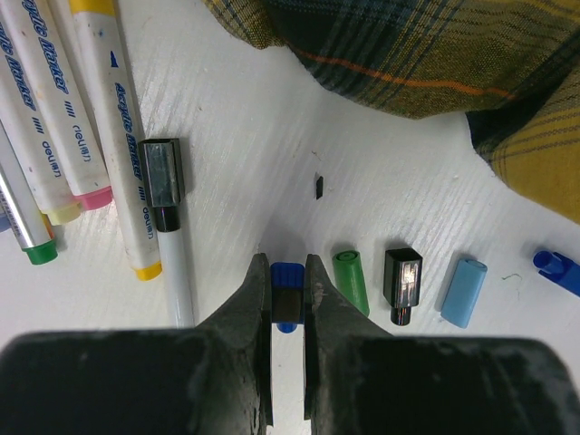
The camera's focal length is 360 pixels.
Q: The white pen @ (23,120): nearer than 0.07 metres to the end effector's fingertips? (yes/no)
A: No.
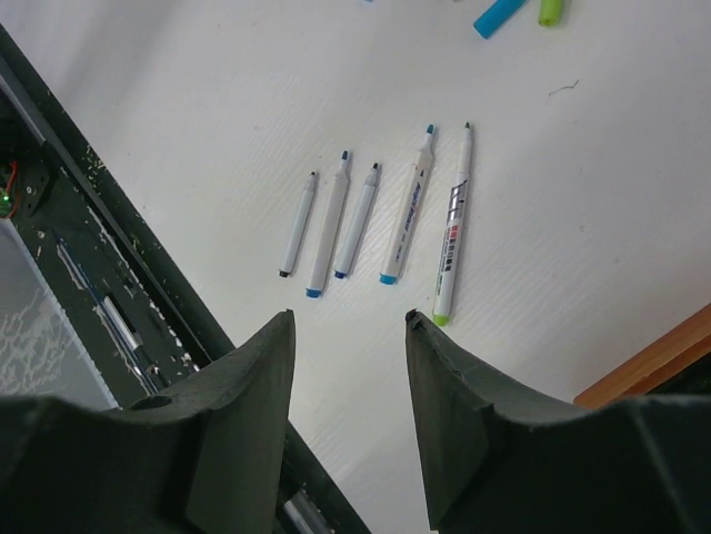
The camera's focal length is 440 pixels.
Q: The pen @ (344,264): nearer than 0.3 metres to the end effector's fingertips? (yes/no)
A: Yes.
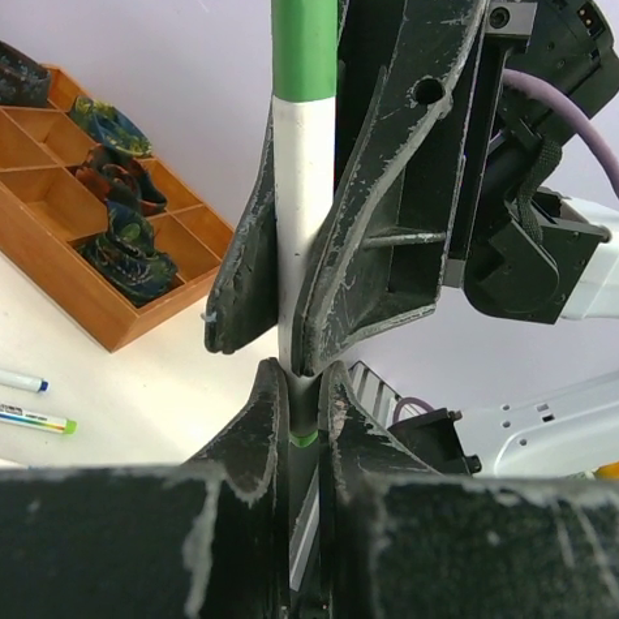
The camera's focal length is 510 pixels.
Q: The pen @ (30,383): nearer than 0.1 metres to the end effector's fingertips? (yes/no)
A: No.
